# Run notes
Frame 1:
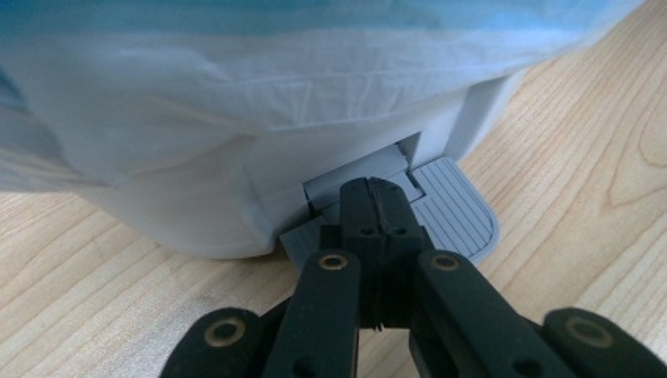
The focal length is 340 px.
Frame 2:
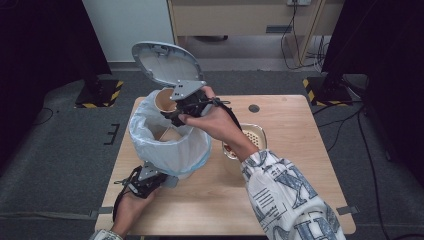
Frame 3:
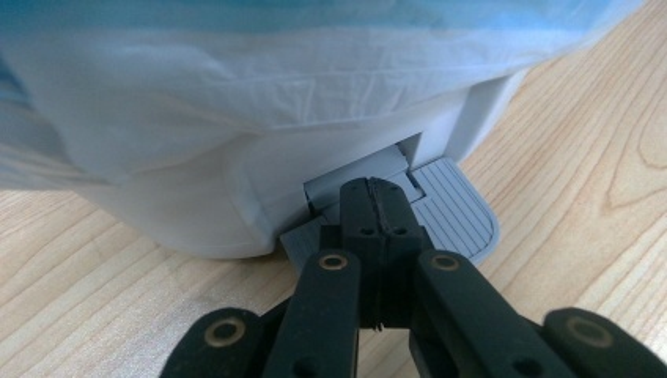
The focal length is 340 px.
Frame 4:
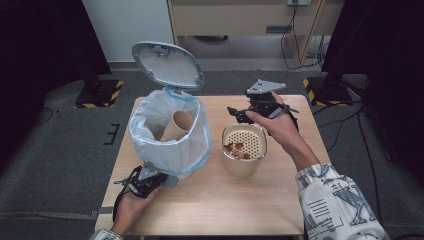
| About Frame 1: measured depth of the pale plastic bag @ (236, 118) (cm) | 4.3 |
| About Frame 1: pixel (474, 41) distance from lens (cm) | 4.8 |
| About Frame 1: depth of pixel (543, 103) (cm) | 15.7 |
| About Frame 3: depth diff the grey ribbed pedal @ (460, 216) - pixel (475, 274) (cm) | 4.7 |
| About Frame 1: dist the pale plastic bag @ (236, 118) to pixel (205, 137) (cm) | 0.7 |
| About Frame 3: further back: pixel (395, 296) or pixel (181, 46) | pixel (395, 296) |
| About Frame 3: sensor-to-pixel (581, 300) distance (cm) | 11.3 |
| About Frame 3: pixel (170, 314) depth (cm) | 11.4 |
